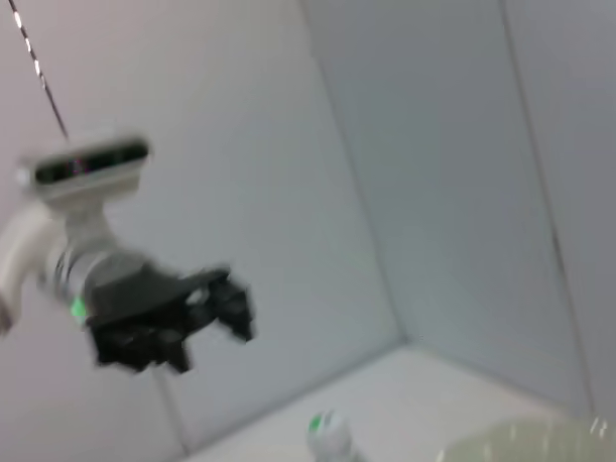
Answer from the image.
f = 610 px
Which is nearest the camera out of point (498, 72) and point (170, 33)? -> Point (498, 72)
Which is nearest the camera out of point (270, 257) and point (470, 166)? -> Point (470, 166)
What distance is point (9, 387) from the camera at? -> 799 mm
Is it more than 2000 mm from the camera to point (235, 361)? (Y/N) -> N
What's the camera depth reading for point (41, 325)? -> 810 mm
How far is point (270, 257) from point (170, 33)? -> 344 mm
